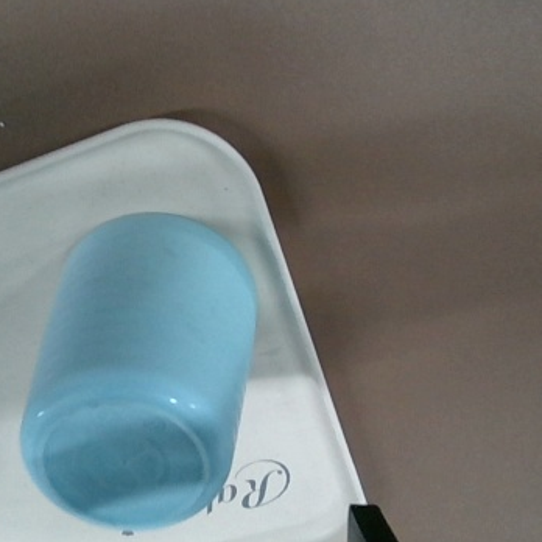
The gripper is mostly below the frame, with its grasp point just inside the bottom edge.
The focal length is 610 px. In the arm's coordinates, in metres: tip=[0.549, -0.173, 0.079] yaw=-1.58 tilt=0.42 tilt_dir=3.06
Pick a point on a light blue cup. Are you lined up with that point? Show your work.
Light blue cup: pixel (131, 419)
Spot straight below the gripper: (172, 518)
Gap right in the image ~ -0.007 m
Gap up in the image ~ 0.039 m
Image right, in the arm's axes = (cos(yaw), sin(yaw)) = (cos(-1.58), sin(-1.58)) = (-0.009, -1.000)
Image up, in the arm's axes = (-sin(yaw), cos(yaw)) = (1.000, -0.009)
Move = gap right * image right + gap up * image up = -0.007 * (-0.009, -1.000) + 0.039 * (1.000, -0.009) = (0.039, 0.007) m
New position = tip + move = (0.549, -0.173) + (0.039, 0.007) = (0.588, -0.166) m
Distance to move = sqrt(0.039**2 + 0.007**2) = 0.040 m
Lined up (within 0.02 m)? 0.040 >= 0.02, so no
